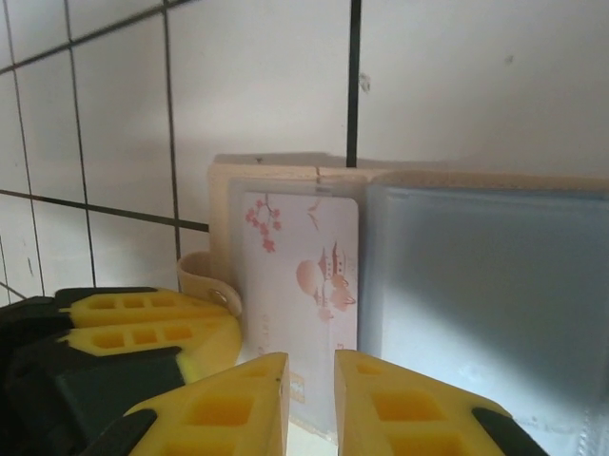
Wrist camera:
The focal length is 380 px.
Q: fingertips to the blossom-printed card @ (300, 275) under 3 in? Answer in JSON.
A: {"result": true}
